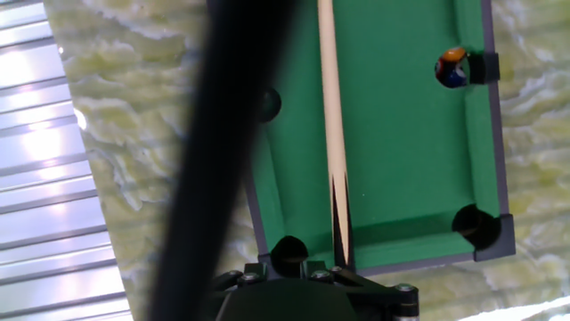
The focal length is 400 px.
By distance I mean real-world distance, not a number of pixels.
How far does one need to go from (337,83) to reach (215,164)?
0.491 feet

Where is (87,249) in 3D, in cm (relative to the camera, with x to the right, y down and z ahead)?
(-21.9, 9.0, 44.0)

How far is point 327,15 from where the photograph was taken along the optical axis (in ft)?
1.10

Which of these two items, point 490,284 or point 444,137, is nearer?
point 444,137

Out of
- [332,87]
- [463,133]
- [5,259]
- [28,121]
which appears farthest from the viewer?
[5,259]

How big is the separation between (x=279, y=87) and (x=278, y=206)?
0.11 meters

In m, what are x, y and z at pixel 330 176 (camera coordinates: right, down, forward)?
(0.037, 0.009, 0.350)

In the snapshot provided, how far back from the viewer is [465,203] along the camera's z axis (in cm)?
38.0

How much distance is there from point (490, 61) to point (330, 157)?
6.10 inches

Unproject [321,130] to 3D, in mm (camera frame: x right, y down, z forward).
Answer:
(30, -33, 367)

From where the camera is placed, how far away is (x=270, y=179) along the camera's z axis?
0.35 metres

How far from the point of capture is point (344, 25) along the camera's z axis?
0.35 meters

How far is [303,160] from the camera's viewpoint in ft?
1.22

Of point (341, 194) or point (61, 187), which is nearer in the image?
point (341, 194)

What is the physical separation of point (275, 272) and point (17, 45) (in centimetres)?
33.9

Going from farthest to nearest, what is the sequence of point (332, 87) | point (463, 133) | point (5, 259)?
1. point (5, 259)
2. point (463, 133)
3. point (332, 87)

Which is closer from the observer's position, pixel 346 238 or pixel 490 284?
pixel 346 238

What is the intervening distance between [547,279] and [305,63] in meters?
0.37

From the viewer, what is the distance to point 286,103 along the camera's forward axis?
0.36 metres

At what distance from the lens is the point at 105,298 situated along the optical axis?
17.75 inches

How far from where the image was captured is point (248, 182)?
0.35 m

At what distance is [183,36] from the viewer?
0.40 metres

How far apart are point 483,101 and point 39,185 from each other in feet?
1.45
